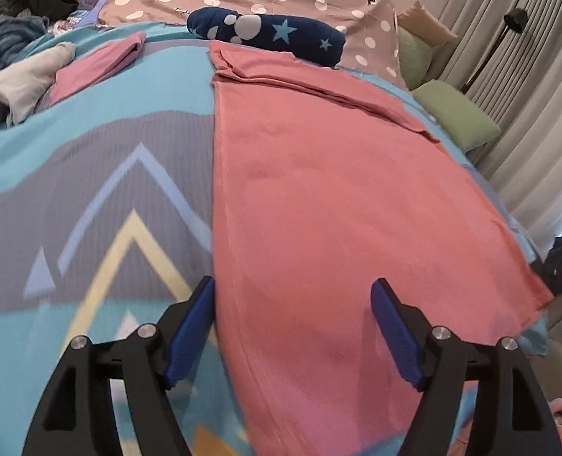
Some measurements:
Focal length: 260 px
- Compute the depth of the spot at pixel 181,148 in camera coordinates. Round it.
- roughly 17 centimetres
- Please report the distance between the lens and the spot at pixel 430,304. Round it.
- roughly 14 centimetres
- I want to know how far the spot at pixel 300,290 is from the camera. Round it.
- roughly 12 centimetres
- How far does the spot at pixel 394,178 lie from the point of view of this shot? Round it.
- roughly 22 centimetres
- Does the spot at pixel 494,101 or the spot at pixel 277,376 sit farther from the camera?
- the spot at pixel 494,101
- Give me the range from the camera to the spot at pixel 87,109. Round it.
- roughly 21 centimetres
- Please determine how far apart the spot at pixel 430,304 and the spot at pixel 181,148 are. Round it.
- roughly 20 centimetres
